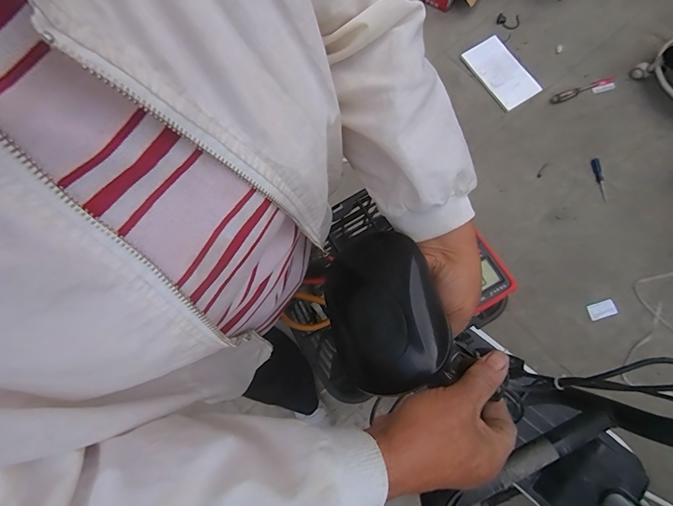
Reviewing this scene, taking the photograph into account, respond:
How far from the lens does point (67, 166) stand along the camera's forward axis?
0.481 ft

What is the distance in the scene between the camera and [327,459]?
216 mm

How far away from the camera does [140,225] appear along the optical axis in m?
0.17

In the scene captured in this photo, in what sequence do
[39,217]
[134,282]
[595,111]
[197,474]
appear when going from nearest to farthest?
[39,217] < [134,282] < [197,474] < [595,111]

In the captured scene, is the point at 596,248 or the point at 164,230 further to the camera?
the point at 596,248

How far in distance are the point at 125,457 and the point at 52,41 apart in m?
0.20

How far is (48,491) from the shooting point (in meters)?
0.18

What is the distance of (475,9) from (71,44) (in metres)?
1.88

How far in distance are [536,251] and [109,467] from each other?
146.2 cm

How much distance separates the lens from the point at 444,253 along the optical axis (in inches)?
13.66

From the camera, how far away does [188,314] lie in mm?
194

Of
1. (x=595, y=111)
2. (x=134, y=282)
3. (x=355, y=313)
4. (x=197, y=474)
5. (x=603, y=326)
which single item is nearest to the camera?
(x=134, y=282)

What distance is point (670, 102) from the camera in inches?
58.70

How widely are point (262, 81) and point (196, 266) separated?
10.1cm

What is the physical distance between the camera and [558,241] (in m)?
1.37

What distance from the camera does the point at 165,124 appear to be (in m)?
0.16

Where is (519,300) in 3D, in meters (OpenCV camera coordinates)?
(0.650, 0.170, 1.318)

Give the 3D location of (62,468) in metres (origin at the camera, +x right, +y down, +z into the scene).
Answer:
(-0.140, 0.110, 0.190)

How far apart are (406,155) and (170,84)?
18.4cm

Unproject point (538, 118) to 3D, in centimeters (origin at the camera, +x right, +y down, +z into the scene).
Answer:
(81.8, -54.2, 150.2)

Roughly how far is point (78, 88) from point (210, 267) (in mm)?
97

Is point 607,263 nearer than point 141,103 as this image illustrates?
No

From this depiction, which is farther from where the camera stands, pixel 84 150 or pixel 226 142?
pixel 226 142
